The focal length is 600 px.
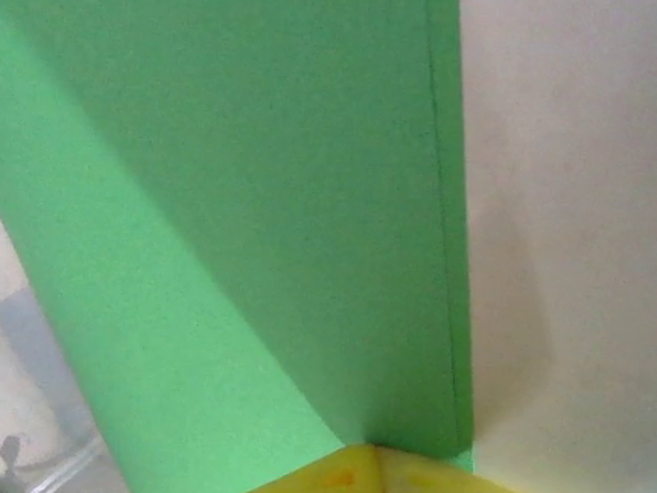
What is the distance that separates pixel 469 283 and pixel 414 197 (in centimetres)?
1.0

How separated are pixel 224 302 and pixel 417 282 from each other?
37 mm

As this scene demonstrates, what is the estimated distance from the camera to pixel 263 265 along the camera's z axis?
77 mm

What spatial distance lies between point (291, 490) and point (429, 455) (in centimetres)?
1.9

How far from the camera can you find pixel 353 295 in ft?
0.226

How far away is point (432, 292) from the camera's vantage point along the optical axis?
0.201 ft

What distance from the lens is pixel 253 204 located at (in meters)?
0.072

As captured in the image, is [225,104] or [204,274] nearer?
[225,104]

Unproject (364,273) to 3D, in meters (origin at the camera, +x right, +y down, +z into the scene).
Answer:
(0.004, 0.003, 0.066)

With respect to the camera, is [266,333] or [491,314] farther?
[266,333]

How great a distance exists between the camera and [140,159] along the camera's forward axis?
84 mm

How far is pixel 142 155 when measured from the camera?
0.273ft

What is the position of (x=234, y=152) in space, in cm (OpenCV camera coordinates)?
(-1.1, -1.1, 7.0)

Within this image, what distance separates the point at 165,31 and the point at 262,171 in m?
0.018

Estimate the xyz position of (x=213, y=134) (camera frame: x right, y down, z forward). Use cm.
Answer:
(-1.3, -1.3, 7.1)

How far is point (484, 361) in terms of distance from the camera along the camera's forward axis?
6.3 centimetres

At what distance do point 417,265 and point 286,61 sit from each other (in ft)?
0.078

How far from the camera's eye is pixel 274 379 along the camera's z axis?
9.2cm

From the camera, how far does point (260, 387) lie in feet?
0.318

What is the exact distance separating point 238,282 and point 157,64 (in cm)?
3.0

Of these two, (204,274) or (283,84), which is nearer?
(283,84)
